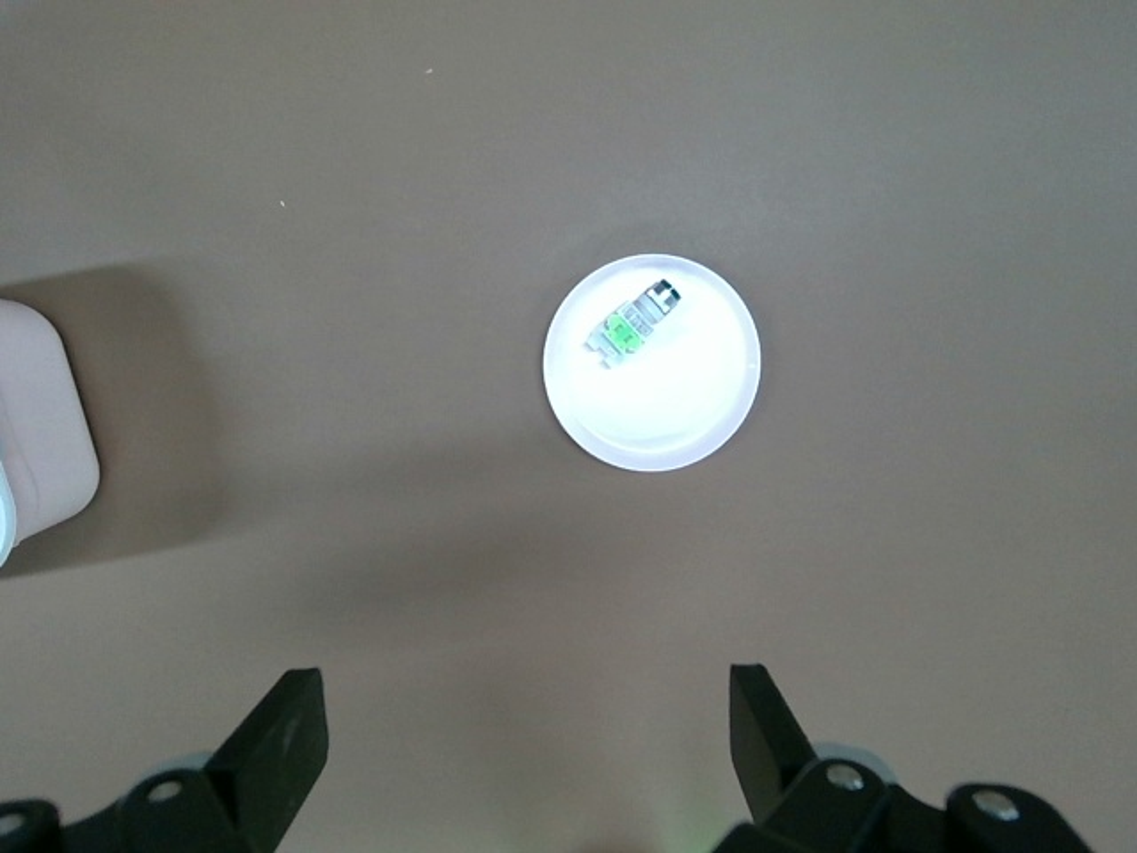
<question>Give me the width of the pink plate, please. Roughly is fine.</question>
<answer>It measures about 186 mm.</answer>
